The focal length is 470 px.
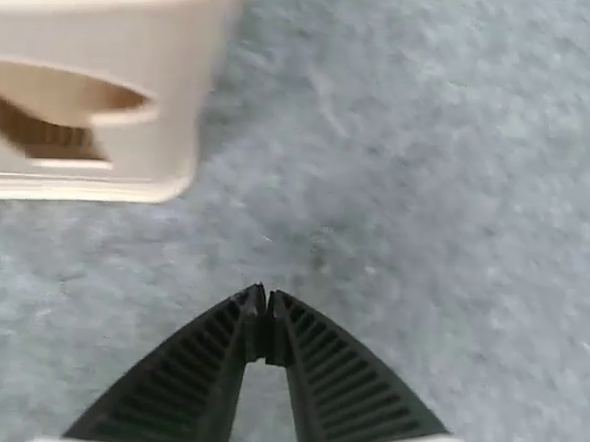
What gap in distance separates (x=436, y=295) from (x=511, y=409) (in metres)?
0.065

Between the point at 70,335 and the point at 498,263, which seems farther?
the point at 498,263

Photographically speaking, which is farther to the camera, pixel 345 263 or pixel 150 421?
pixel 345 263

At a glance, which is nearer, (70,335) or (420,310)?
(70,335)

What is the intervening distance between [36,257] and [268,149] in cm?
10.3

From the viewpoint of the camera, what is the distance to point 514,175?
0.787ft

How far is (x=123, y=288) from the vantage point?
7.50 inches

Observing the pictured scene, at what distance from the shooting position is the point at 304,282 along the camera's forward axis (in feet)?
0.685

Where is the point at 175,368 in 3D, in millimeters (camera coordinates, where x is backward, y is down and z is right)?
(-94, 29, -24)

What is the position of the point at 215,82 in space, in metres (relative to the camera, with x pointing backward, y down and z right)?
(-0.207, -0.061, -0.035)

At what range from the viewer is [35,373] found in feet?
0.589

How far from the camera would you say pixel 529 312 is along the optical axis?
0.769ft

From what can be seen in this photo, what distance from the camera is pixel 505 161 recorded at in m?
0.240

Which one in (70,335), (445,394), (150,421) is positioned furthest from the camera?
(445,394)

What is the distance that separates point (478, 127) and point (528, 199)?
4.4cm

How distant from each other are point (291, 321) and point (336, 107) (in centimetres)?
13.2

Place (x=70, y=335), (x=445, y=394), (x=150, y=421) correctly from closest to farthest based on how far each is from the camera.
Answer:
1. (x=150, y=421)
2. (x=70, y=335)
3. (x=445, y=394)

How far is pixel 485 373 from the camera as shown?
226 mm

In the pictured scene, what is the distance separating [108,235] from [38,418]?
73 mm

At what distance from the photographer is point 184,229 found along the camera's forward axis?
7.81 inches

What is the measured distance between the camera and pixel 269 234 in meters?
0.207

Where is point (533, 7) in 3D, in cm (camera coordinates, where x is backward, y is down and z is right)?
(-25.3, -11.2, 12.6)

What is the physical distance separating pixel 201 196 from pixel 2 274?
0.081 meters
